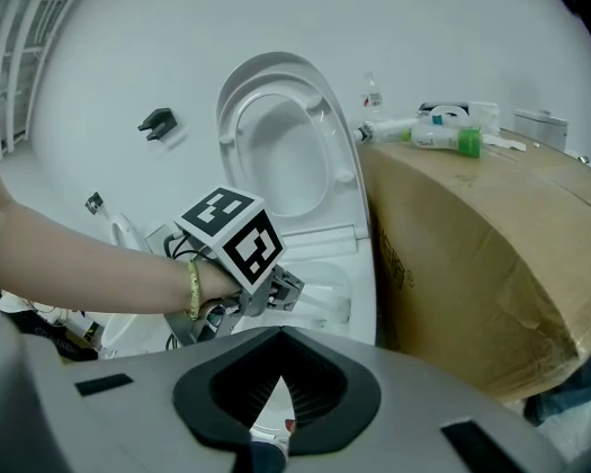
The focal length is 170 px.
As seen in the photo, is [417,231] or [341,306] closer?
[417,231]

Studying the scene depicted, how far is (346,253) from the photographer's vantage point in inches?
17.78

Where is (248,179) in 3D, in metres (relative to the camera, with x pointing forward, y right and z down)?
(0.486, -0.140, -0.172)

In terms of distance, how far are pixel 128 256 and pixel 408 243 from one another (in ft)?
1.344

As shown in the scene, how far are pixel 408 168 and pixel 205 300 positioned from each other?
346 mm

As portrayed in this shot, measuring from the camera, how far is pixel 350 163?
38.8 cm

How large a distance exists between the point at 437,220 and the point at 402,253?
0.498 feet

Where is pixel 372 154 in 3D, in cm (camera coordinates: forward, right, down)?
(39.9, 19.7, -20.9)

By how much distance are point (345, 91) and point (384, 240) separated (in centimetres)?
50.9

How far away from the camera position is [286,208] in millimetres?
523

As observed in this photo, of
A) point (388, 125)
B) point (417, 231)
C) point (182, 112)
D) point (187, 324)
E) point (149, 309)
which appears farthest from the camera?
point (182, 112)

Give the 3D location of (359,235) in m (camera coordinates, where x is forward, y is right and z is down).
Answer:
(0.465, 0.180, -0.002)

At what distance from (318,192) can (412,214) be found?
0.890 feet

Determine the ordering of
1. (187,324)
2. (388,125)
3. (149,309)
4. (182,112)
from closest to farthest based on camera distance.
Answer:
(149,309) < (187,324) < (388,125) < (182,112)

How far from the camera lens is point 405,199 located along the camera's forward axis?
279 millimetres

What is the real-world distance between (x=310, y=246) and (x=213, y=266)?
370mm

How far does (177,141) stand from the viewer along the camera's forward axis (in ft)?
2.295

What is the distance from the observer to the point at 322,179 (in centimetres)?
46.4

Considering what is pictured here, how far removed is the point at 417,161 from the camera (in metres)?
0.255

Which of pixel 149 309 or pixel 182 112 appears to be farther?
pixel 182 112

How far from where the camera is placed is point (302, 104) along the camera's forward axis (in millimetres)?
338

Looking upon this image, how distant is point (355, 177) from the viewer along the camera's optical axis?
39.8cm

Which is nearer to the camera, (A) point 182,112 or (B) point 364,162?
(B) point 364,162
